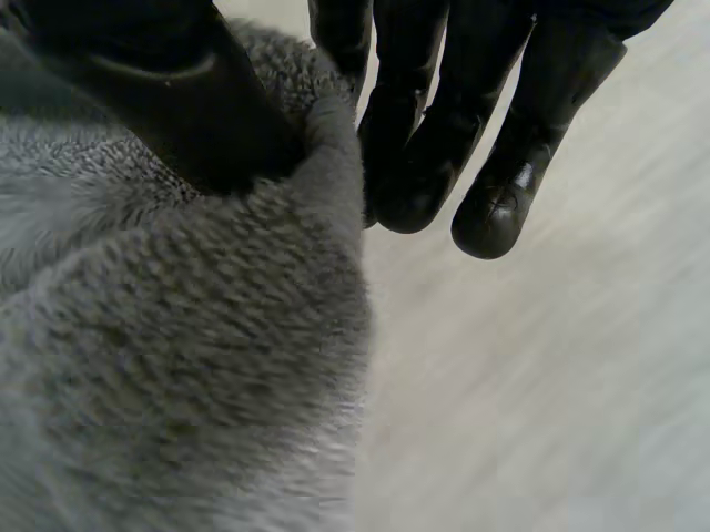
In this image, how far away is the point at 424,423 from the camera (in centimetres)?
49.1

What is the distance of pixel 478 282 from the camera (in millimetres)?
504

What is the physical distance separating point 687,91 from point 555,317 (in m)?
0.29

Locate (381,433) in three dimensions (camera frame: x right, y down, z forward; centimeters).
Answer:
(3.4, 19.7, 50.0)

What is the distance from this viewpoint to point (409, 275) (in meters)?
0.52

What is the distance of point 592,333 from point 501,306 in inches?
3.80

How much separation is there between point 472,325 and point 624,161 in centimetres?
25.1

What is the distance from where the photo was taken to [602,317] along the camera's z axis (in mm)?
465

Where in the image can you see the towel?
[189,355]

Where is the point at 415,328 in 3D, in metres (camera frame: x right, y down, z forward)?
(0.075, 0.077, 0.512)

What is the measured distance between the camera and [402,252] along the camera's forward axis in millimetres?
531

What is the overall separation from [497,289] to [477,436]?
0.16 metres

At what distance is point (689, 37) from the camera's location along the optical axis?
491 mm

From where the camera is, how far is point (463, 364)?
492mm

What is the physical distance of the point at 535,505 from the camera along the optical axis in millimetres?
451
